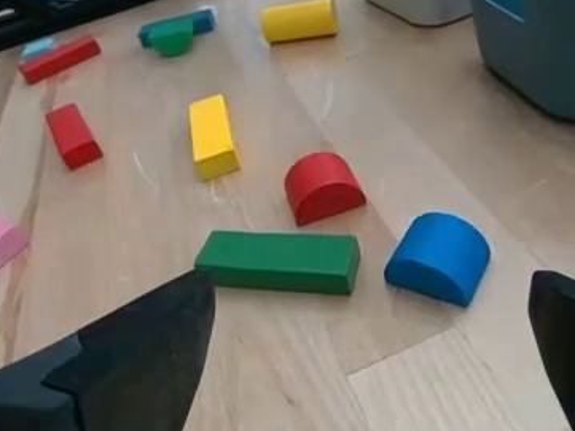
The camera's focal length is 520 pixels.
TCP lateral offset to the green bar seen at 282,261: left: 28 mm
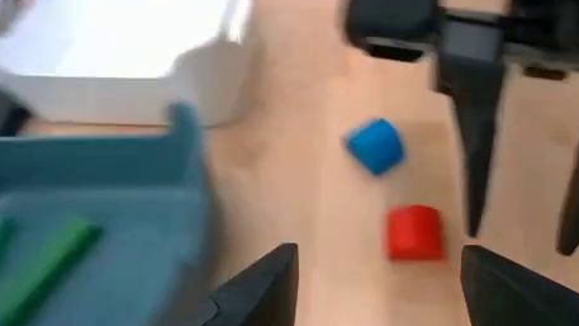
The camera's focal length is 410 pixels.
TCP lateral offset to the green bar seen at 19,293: left: 207 mm
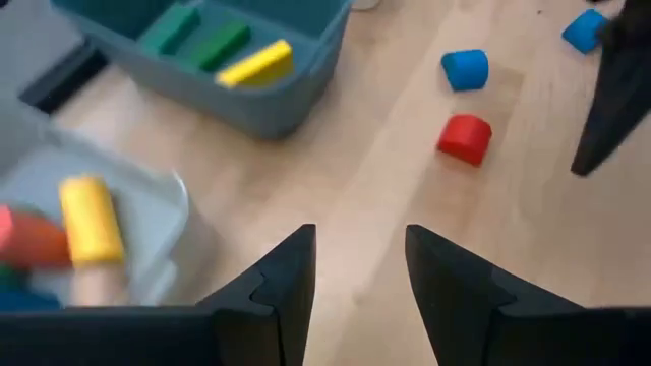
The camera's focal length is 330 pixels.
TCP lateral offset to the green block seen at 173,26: left: 156 mm
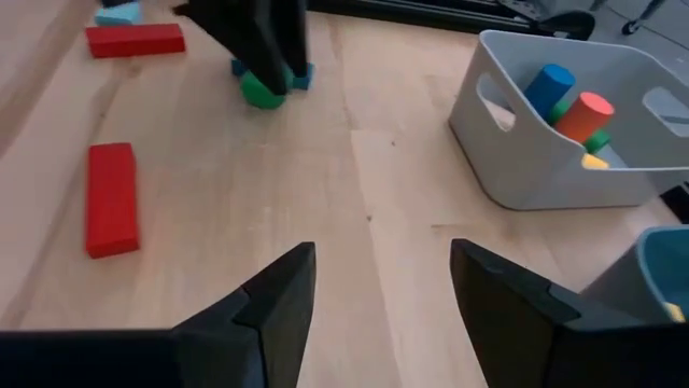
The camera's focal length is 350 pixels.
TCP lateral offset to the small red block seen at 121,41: left: 201 mm
